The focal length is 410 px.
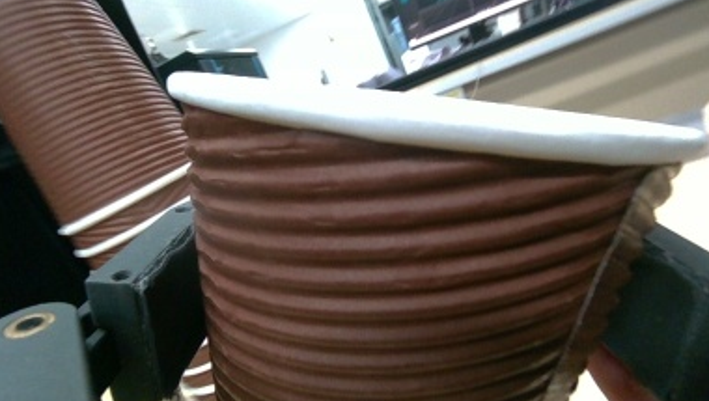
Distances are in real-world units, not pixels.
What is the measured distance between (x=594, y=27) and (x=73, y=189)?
150.3 centimetres

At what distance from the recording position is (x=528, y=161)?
5.2 cm

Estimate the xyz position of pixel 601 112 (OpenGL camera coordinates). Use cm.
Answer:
(85.1, 30.2, -136.8)

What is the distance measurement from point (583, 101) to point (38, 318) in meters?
1.584

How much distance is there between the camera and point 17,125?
0.192 metres

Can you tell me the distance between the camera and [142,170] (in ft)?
0.648

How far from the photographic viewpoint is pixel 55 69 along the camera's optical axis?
0.613ft

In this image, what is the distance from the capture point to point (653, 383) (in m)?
0.071

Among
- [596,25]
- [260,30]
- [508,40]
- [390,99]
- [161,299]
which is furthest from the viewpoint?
[260,30]

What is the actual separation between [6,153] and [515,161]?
1450mm

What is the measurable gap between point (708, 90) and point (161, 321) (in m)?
1.753

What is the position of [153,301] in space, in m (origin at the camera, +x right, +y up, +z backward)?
(-0.033, -0.017, -0.068)

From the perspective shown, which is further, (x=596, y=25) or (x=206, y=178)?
(x=596, y=25)

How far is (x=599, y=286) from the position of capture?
6.5cm

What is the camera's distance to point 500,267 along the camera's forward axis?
2.17 inches

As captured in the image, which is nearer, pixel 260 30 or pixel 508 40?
pixel 508 40

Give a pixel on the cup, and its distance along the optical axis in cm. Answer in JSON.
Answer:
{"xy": [415, 278], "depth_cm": 5.5}

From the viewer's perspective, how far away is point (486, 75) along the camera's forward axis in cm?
137.8
